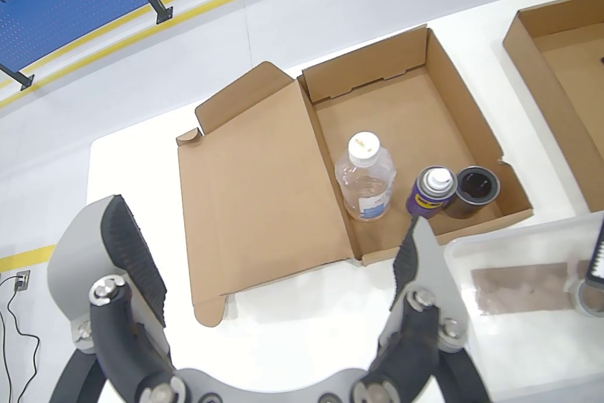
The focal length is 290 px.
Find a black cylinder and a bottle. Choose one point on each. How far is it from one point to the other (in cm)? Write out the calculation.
Black cylinder: at (474, 189), depth ~ 35.1 cm
Bottle: at (365, 176), depth ~ 30.2 cm
Difference in the image plane ~ 15.4 cm
Depth difference = 35.1 - 30.2 = 4.9 cm
Total distance = sqrt(difference in the image plane**2 + depth difference**2) = sqrt(15.4**2 + 4.9**2) = 16.2 cm
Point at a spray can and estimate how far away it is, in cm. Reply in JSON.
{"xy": [431, 191], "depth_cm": 32.4}
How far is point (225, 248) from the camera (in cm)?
46.0
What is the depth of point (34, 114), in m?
2.188
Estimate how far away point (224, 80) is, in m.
1.695
